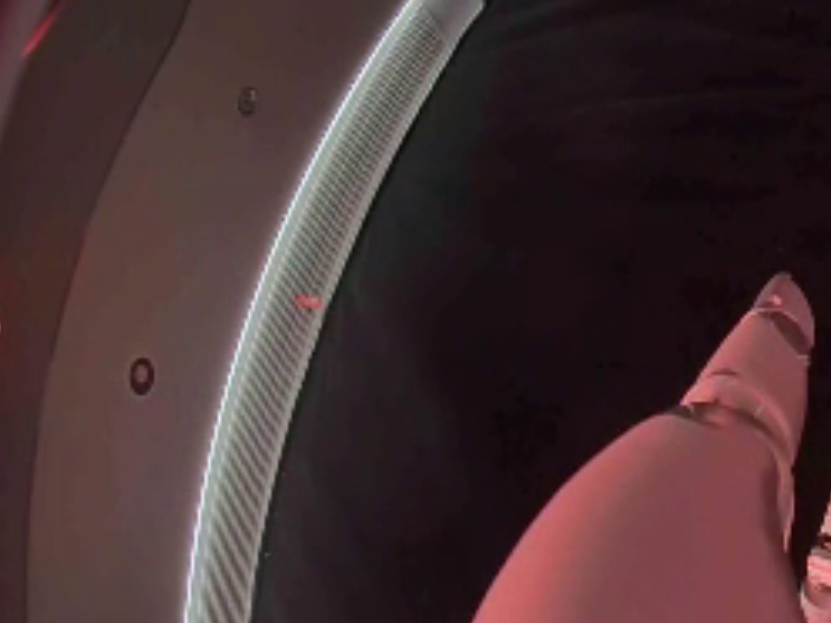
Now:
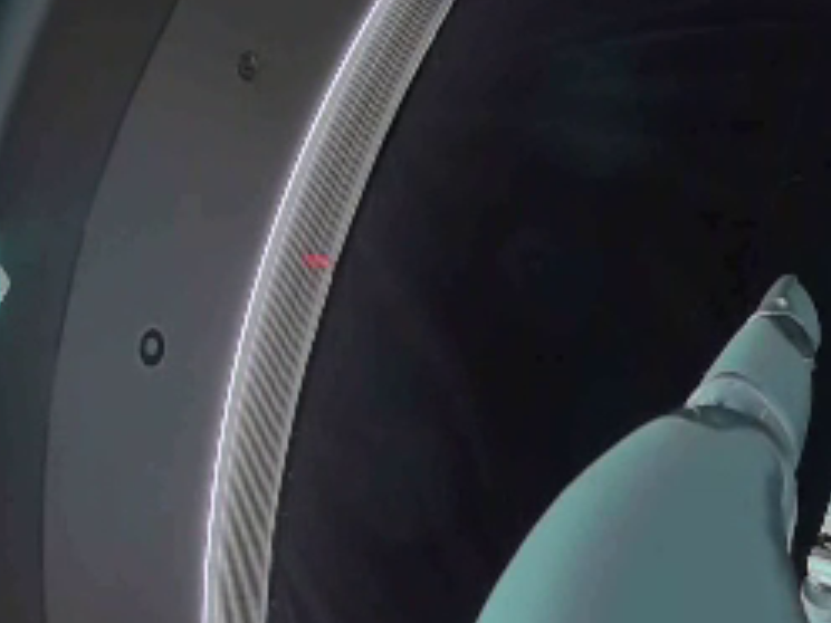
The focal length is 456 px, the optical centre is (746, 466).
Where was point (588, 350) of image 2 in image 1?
[572, 419]
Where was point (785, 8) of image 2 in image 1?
[777, 78]
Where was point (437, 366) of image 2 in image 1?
[423, 421]
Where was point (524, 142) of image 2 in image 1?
[516, 200]
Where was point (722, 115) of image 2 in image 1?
[711, 187]
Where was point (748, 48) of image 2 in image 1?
[740, 118]
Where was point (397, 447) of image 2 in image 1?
[381, 498]
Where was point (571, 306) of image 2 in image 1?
[556, 374]
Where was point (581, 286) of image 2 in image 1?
[567, 354]
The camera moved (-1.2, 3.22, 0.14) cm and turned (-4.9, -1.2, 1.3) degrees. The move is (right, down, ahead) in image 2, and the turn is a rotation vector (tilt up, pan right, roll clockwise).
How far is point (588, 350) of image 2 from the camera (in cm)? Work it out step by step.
Match in image 1: (572, 419)
Lens distortion: too large to triangulate
Depth by eye ≈ 62.8 cm
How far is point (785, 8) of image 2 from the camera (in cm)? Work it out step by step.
Match in image 1: (777, 78)
Lens distortion: too large to triangulate
Depth by eye ≈ 62.7 cm
